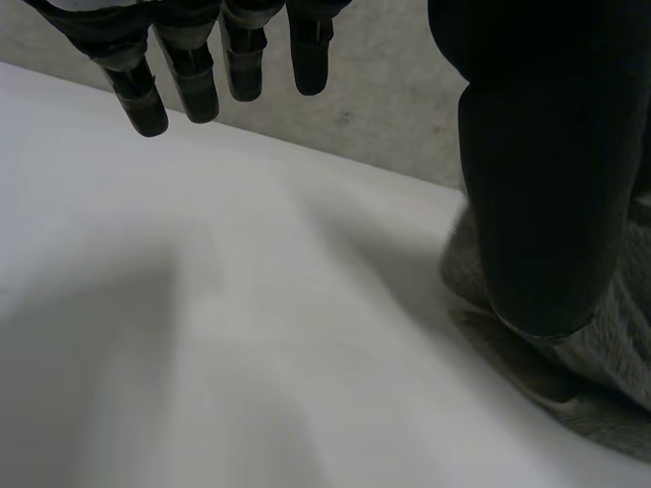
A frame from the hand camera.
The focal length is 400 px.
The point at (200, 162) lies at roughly 442 mm from the camera.
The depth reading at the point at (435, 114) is 789 mm.
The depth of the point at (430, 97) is 767 mm.
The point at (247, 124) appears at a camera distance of 686 mm.
